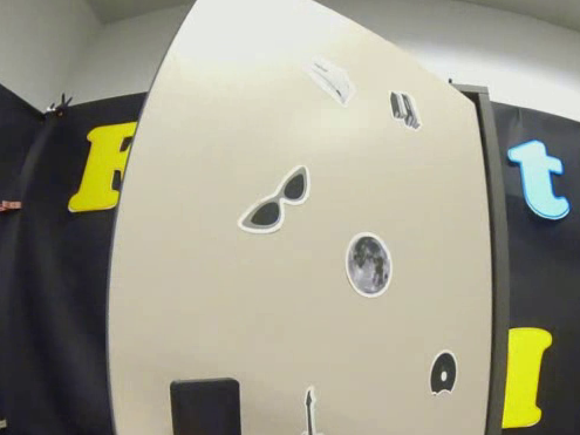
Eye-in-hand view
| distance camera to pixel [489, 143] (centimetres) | 38.7 |
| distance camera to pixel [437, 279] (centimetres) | 29.0 |
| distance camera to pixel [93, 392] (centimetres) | 64.7 |
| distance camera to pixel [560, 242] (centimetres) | 81.6 |
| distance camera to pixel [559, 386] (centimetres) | 69.6 |
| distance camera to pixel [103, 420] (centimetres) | 63.2 |
